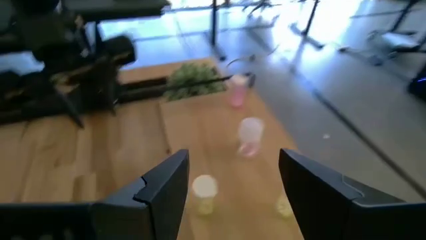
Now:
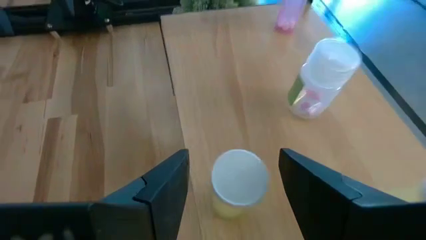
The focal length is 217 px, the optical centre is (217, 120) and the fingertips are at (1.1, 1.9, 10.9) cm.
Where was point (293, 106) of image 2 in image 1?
[239, 152]
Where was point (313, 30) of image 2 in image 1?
[253, 106]
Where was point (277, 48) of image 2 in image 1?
[231, 119]
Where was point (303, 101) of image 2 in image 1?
[243, 149]
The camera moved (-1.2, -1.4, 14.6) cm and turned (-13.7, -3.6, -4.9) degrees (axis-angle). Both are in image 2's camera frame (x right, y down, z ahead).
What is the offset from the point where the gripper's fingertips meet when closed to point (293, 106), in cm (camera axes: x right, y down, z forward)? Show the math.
Same point in image 1: (239, 152)
Lens distortion: small
Without the rotation = (239, 152) rotated by (13.7, 3.6, 4.9) degrees = (252, 102)
Shift in x = 252 - 293 = -41 px
Pixels from centre = 252 - 217 = 35 px
Depth = (focal length · move right - pixels from centre · move ahead) / shift = (217 · (-1.2) - 35 · 14.6) / (-41) = (-260.4 - 511) / (-41) = -771.4 / (-41) = 18.8 cm
Right of the camera = (x - centre x) · depth / focal length = (293 - 217) · 18.8 / 217 = 6.6 cm
Down from the camera = (y - centre y) · depth / focal length = (106 - 120) · 18.8 / 217 = -1.2 cm
From the fingertips = (right, down, depth) - fingertips = (6.6, -1.2, 18.8) - (1.1, 1.9, 10.9) = (5.5, -3.1, 7.9) cm
Between the fingers? no
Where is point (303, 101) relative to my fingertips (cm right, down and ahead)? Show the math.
Same point in image 1: (243, 149)
Lens distortion: small
Without the rotation = (243, 149) rotated by (13.7, 3.6, 4.9) degrees = (256, 100)
Shift in x = 256 - 303 = -47 px
Pixels from centre = 256 - 217 = 39 px
Depth = (focal length · move right - pixels from centre · move ahead) / shift = (217 · (-1.2) - 39 · 14.6) / (-47) = (-260.4 - 569.4) / (-47) = -829.8 / (-47) = 17.7 cm
Right of the camera = (x - centre x) · depth / focal length = (303 - 217) · 17.7 / 217 = 7.0 cm
Down from the camera = (y - centre y) · depth / focal length = (101 - 120) · 17.7 / 217 = -1.5 cm
From the fingertips = (right, down, depth) - fingertips = (7.0, -1.5, 17.7) - (1.1, 1.9, 10.9) = (5.9, -3.4, 6.8) cm
Between the fingers? no
